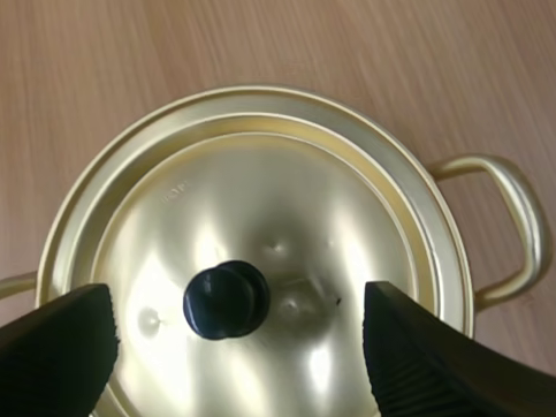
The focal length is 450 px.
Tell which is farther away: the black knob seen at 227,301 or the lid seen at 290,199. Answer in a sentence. The lid, it's more distant.
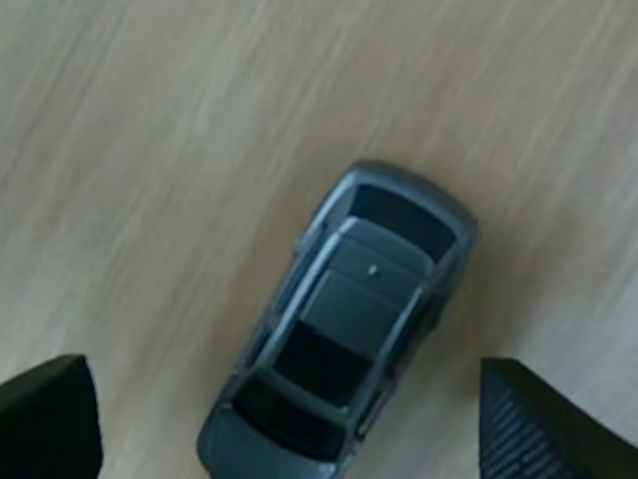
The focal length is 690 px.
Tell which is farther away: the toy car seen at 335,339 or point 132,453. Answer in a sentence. Point 132,453, it's more distant.
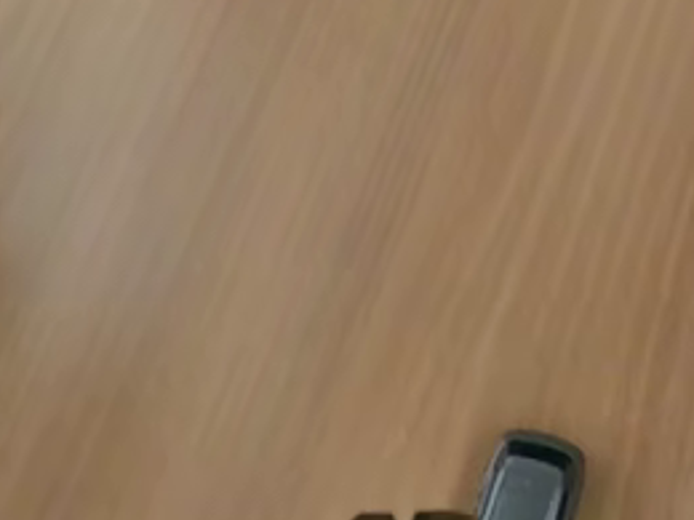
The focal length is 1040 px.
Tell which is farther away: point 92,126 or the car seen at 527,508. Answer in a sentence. Point 92,126, it's more distant.
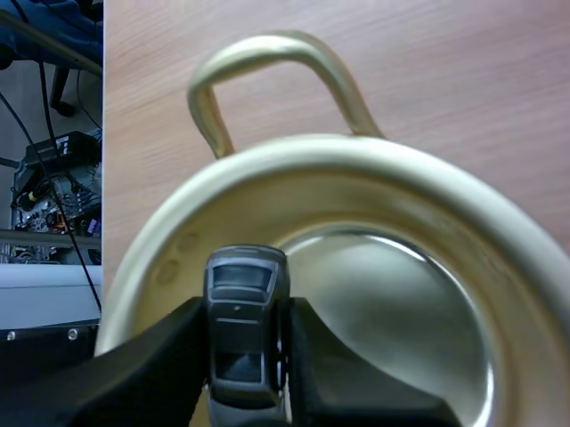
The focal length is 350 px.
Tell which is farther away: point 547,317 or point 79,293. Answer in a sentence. Point 79,293, it's more distant.
